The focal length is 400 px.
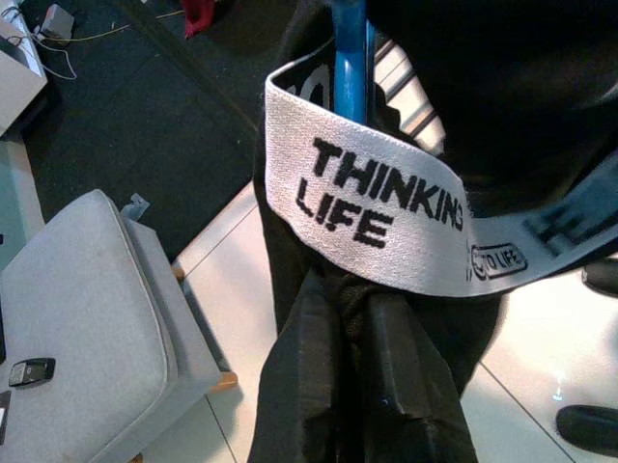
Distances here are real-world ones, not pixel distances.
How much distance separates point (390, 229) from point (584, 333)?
721 millimetres

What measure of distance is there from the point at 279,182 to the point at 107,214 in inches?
33.11

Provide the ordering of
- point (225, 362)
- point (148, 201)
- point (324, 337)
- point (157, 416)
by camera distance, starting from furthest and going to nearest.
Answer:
1. point (148, 201)
2. point (225, 362)
3. point (157, 416)
4. point (324, 337)

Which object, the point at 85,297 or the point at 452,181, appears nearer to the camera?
the point at 452,181

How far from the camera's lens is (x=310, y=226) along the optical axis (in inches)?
3.18

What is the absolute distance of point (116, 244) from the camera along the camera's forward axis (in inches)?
29.87

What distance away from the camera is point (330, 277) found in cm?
8.3

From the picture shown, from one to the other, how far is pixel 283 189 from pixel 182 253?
1.071 meters

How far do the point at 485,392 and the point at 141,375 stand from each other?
0.564 meters

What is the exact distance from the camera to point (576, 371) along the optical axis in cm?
62.4

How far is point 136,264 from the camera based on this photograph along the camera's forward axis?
0.744 metres

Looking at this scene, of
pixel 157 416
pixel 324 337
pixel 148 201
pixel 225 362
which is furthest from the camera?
pixel 148 201

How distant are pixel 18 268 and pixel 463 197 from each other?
101.0 centimetres

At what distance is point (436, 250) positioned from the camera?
0.082 metres

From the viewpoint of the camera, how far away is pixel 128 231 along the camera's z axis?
83.3 cm

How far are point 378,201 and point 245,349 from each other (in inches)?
34.75

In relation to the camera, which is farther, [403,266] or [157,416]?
[157,416]

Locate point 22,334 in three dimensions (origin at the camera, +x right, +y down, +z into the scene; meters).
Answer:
(-0.555, 0.197, 0.748)

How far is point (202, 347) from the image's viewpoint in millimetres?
768

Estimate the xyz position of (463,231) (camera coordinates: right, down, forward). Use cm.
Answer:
(3.4, 0.0, 8.9)

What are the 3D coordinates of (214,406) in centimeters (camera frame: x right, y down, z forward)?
(-22.2, 39.7, 88.6)

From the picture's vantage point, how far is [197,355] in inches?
28.94

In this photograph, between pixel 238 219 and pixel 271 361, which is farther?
pixel 238 219
